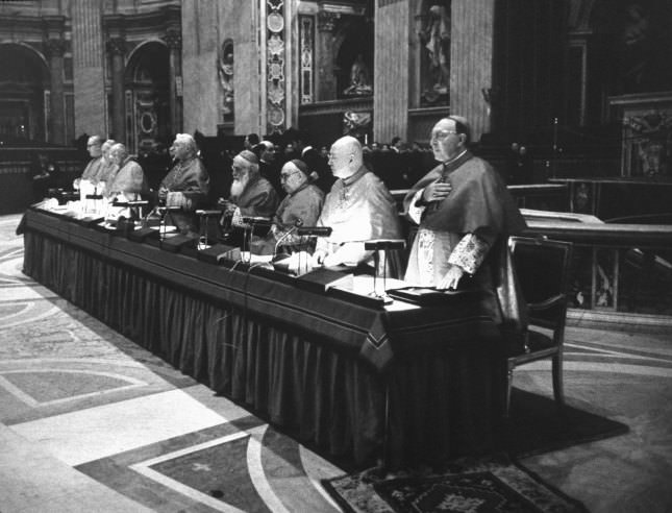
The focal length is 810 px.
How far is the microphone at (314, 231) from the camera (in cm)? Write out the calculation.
Edges: (296, 230), (332, 232)
Real size across the view ≈ 20.0 cm
Size in the image = sqrt((332 - 296)^2 + (232 - 230)^2) = 36 px
Depth = focal length * real size / size in the image = 810 * 20.0 / 36 = 450.0 cm
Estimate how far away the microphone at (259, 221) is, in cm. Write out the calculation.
Edges: (241, 221), (272, 222)
Real size across the view ≈ 21.1 cm
Size in the image = sqrt((272 - 241)^2 + (222 - 221)^2) = 31 px
Depth = focal length * real size / size in the image = 810 * 21.1 / 31 = 551.3 cm
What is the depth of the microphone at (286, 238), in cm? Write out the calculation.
Edges: (274, 222), (274, 261)
Real size across the view ≈ 26.4 cm
Size in the image = 261 - 222 = 39 px
Depth = focal length * real size / size in the image = 810 * 26.4 / 39 = 548.3 cm
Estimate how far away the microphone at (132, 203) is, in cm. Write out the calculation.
Edges: (112, 203), (148, 204)
Real size across the view ≈ 31.7 cm
Size in the image = sqrt((148 - 112)^2 + (204 - 203)^2) = 36 px
Depth = focal length * real size / size in the image = 810 * 31.7 / 36 = 713.2 cm
